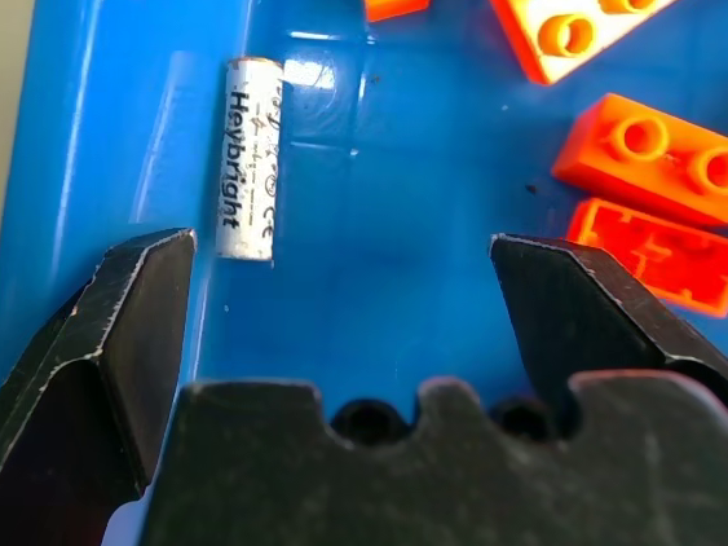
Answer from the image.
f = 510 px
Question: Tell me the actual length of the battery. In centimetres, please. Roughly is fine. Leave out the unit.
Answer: 5

